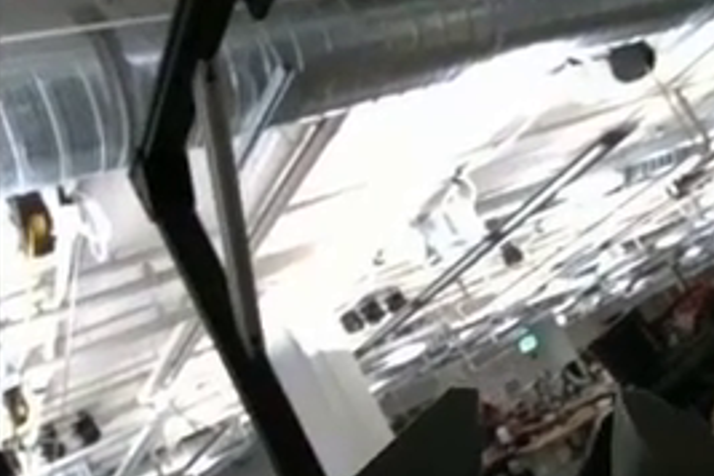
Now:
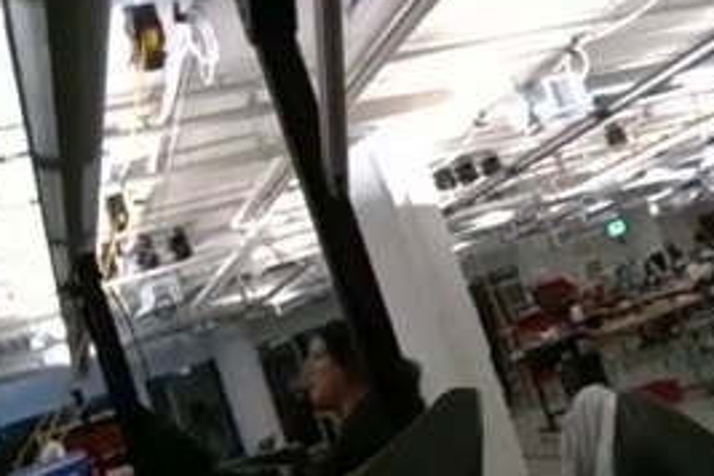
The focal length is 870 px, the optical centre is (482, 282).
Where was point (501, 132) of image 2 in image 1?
[401, 267]
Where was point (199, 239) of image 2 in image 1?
[106, 419]
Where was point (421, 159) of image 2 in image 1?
[326, 307]
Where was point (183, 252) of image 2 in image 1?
[90, 436]
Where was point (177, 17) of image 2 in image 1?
[63, 200]
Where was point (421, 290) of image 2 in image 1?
[345, 436]
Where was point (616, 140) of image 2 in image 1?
[513, 259]
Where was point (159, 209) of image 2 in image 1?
[61, 395]
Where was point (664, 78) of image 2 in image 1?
[549, 195]
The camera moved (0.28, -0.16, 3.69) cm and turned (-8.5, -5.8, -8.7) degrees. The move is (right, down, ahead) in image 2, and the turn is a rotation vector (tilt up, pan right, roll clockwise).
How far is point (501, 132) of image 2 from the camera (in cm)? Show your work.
Match in image 1: (401, 267)
Lens distortion: small
Corrected for the turn = (401, 267) rotated by (8.5, 5.8, 8.7) degrees = (502, 132)
Parallax in x = 502 - 501 = 1 px, too small to triangulate
Estimated depth ≈ 548.5 cm
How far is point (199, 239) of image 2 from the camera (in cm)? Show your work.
Match in image 1: (106, 419)
Lens distortion: small
Corrected for the turn = (106, 419) rotated by (8.5, 5.8, 8.7) degrees = (203, 237)
Parallax in x = 203 - 199 = 4 px, too small to triangulate
Estimated depth ≈ 552.4 cm
